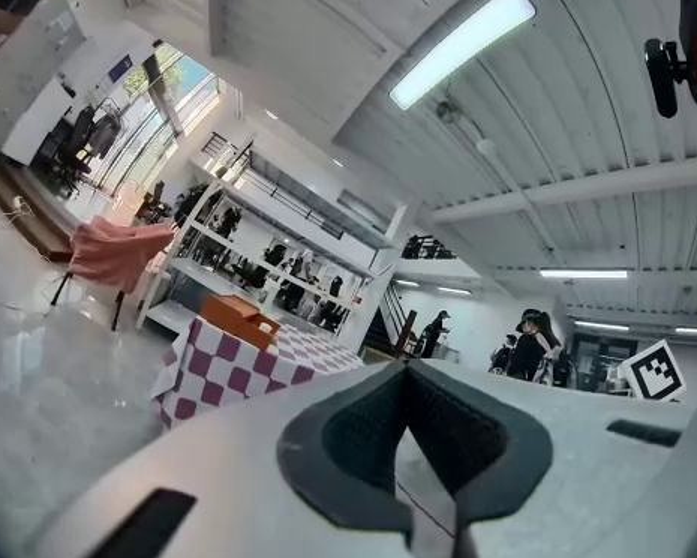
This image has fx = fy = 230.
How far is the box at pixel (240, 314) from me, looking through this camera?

77 centimeters

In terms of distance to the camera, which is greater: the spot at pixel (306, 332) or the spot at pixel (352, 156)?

The spot at pixel (352, 156)

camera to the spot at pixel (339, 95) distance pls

207 centimeters

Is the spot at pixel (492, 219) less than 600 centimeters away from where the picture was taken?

Yes

